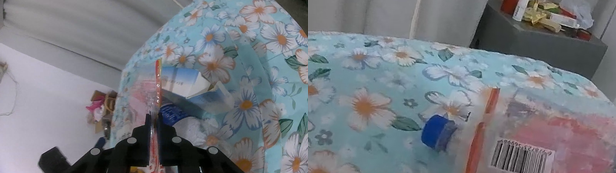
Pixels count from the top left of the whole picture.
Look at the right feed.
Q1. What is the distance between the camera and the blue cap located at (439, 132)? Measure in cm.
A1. The depth is 25.7 centimetres.

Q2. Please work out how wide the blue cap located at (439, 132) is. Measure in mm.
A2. Close to 28 millimetres.

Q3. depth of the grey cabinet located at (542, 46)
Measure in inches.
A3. Looks like 41.0 inches.

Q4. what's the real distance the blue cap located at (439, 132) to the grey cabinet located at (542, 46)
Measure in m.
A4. I get 0.888 metres.

